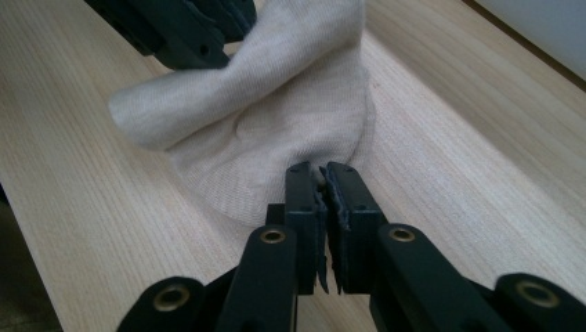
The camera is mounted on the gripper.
How far is the point at (297, 177) from where the picture was taken? [cm] No need to be exact.
8 centimeters

Of the two, the point at (254, 80) and the point at (476, 190), which one is farther back?
the point at (476, 190)

Tell me whether the point at (447, 181) is closer to the camera than the point at (185, 44). (yes/no)
no

Estimate the camera's range to the point at (195, 119). [cm] No need to be exact.
9 centimeters

What's the z-distance of the point at (521, 98) from the camera? [cm] No need to be exact.
12 centimeters

If you measured straight from the point at (195, 119) to the point at (476, 190) with a ruler, what would you get? [cm] No need to be exact.
11 centimeters

Tell me the distance between the point at (521, 98) and the point at (447, 181). [cm] No need to be exact.
5 centimeters

